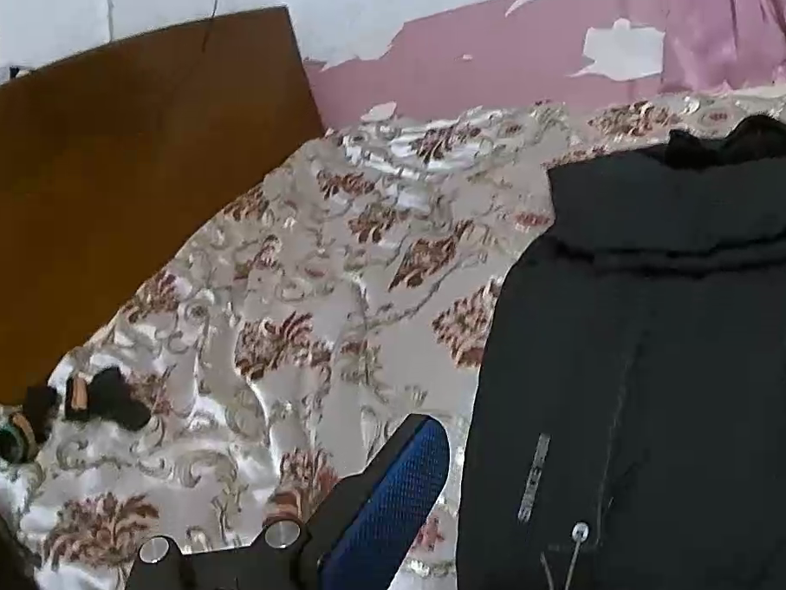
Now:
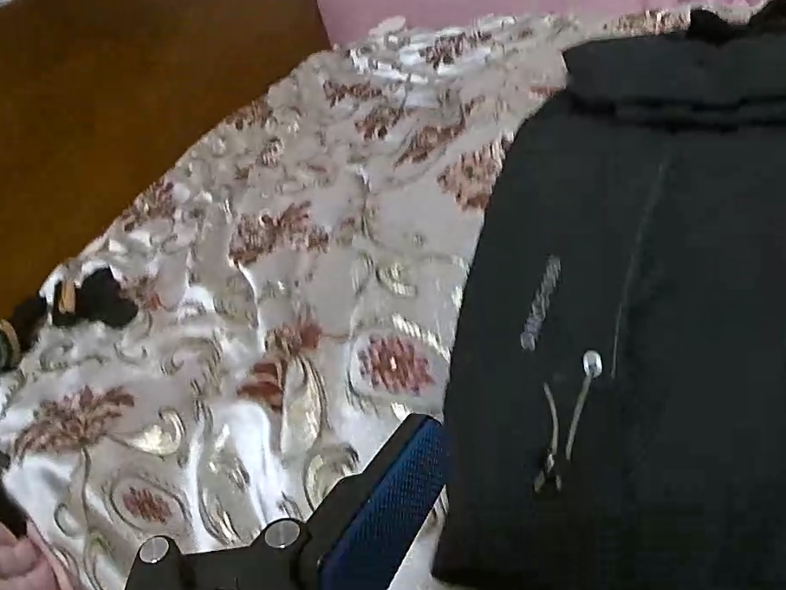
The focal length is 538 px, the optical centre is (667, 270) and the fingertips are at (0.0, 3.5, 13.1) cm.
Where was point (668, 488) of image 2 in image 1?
out of view
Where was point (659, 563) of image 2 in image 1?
out of view
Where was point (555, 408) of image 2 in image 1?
[551, 573]
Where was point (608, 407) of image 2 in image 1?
[594, 570]
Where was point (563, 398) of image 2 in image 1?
[557, 564]
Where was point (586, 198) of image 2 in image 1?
[570, 361]
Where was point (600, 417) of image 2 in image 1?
[588, 579]
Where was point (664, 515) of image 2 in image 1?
out of view
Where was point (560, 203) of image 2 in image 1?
[546, 366]
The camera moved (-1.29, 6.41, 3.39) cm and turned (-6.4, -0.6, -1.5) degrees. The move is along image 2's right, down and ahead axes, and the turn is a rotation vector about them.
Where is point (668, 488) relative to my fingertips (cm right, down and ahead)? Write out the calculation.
Same point in image 1: out of view, so can't triangulate
Depth ≈ 19.6 cm
Right of the camera ≈ 0.1 cm
Down from the camera ≈ 8.4 cm
From the fingertips = (right, down, depth) - fingertips = (0.1, 8.4, 19.6) - (0.0, 3.5, 13.1) = (0.1, 4.9, 6.5) cm
Between the fingers? no
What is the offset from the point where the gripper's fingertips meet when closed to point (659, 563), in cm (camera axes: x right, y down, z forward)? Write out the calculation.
Same point in image 1: out of view, so can't triangulate
Depth ≈ 18.1 cm
Right of the camera ≈ -0.3 cm
Down from the camera ≈ 11.0 cm
From the fingertips = (right, down, depth) - fingertips = (-0.3, 11.0, 18.1) - (0.0, 3.5, 13.1) = (-0.3, 7.5, 5.0) cm
Between the fingers? no
